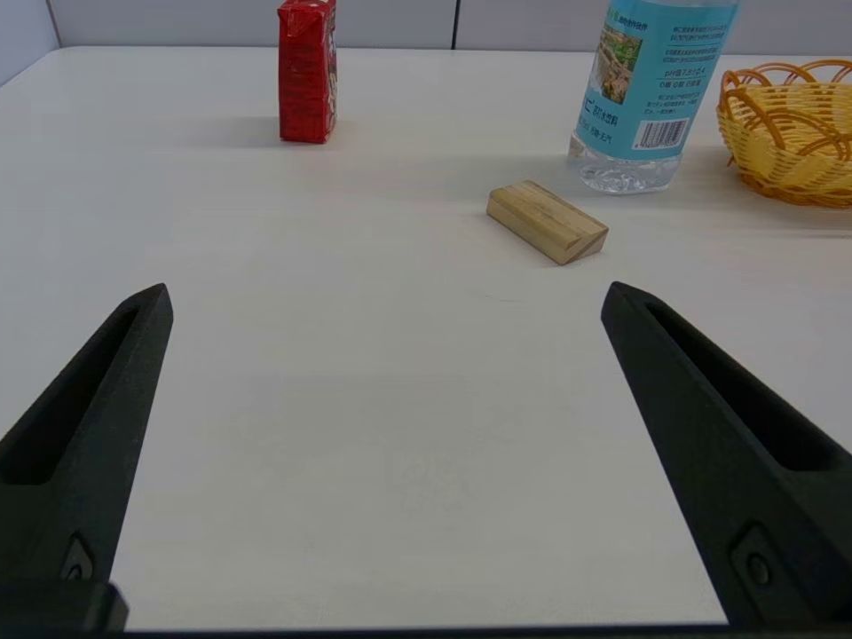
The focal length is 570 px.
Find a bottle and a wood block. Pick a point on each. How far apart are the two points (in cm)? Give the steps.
Bottle: pixel (641, 98), depth: about 31.9 cm
Wood block: pixel (548, 223), depth: about 30.2 cm
Offset across the image: about 9.4 cm
Depth offset = 31.9 - 30.2 = 1.7 cm
Total distance = sqrt(offset across the image^2 + depth offset^2) = sqrt(9.4^2 + 1.7^2) = 9.6 cm
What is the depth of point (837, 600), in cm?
6.3
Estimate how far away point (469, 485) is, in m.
0.20
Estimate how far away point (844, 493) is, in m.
0.07
